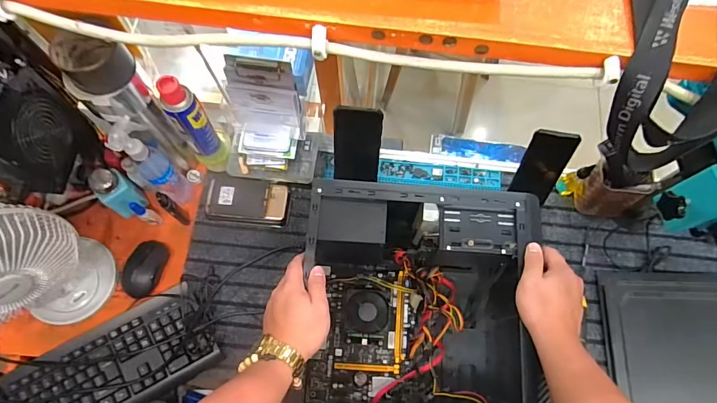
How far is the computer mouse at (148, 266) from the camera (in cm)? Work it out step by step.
Edge pixels: (158, 241), (130, 297)
Physical size ≈ 10.8 cm
Apparent size = √((158 - 130)² + (297 - 241)²) = 63 px
Focal length ≈ 410 px
Depth = focal length · physical size / apparent size = 410 · 10.8 / 63 = 70.3 cm
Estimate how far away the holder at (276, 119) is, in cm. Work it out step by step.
Edge pixels: (269, 60), (270, 180)
Physical size ≈ 19.5 cm
Apparent size = √((270 - 269)² + (180 - 60)²) = 120 px
Depth = focal length · physical size / apparent size = 410 · 19.5 / 120 = 66.6 cm
